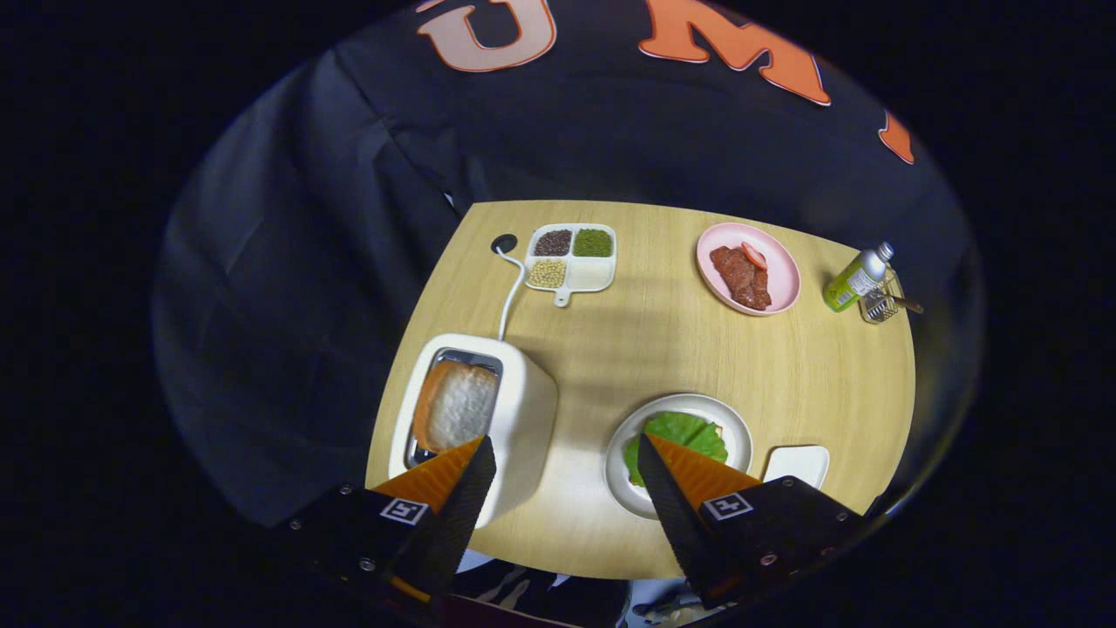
- How much distance separates the camera from the small white tray @ column 579, row 264?
a. 1700mm b. 492mm c. 915mm d. 3158mm
- b
- Quick one: the white round plate @ column 703, row 406 or the pink plate @ column 726, row 234, which is farther out from the camera?
a. the white round plate b. the pink plate
- b
- is the small white tray @ column 579, row 264 thinner than 100mm across
a. Yes b. No
- b
- What's the straight distance from the pink plate @ column 726, row 234 over to the small white tray @ column 579, row 264?
a. 309mm b. 969mm c. 547mm d. 1716mm
- a
